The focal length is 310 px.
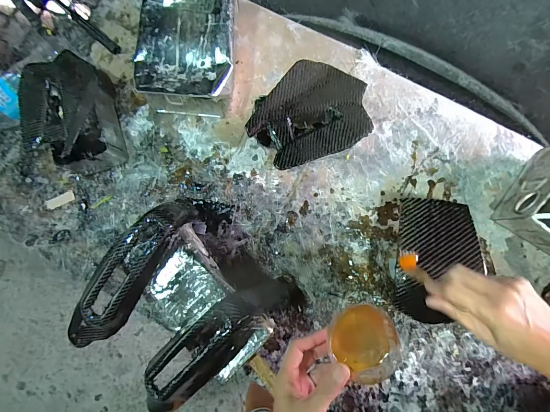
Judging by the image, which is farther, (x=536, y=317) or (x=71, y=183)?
(x=71, y=183)

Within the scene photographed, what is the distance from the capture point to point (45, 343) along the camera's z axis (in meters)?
1.244

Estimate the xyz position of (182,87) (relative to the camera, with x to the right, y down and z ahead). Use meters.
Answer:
(-0.166, -0.212, 0.546)

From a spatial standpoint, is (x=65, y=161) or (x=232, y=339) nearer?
(x=232, y=339)

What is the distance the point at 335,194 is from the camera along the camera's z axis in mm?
605

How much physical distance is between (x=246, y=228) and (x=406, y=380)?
396 mm

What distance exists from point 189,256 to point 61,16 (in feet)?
2.081

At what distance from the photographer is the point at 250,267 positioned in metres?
0.586

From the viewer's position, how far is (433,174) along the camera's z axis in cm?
59.2

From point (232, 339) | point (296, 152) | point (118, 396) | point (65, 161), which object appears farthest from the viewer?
point (118, 396)

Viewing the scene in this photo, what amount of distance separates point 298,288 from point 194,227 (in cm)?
23.2

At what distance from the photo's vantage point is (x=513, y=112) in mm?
1079

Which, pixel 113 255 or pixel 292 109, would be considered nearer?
pixel 113 255

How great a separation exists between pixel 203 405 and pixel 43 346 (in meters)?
0.697

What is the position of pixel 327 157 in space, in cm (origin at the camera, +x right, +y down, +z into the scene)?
(10.6, -9.8, 61.4)

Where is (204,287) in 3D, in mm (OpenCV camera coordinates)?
(-99, 114, 427)

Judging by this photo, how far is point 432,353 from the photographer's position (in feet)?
1.792

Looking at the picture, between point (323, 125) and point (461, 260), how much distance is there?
0.927 feet

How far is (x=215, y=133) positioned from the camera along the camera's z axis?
24.73 inches

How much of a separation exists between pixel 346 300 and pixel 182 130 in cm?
47.2

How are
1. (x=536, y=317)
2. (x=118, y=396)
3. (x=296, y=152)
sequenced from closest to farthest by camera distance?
(x=536, y=317) < (x=296, y=152) < (x=118, y=396)

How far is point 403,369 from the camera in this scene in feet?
1.781

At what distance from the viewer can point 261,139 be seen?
1.585 ft
